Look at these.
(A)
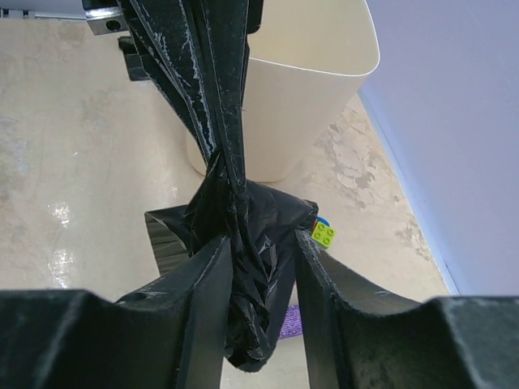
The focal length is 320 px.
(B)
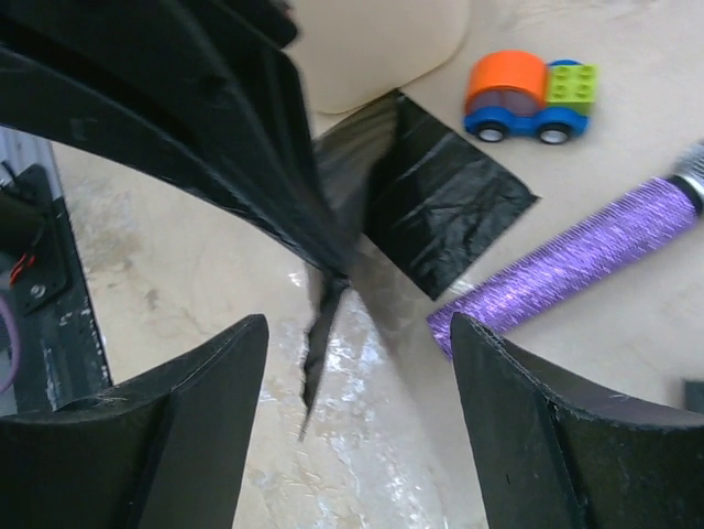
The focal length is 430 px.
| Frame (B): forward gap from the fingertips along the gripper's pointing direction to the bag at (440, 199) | 199 millimeters |
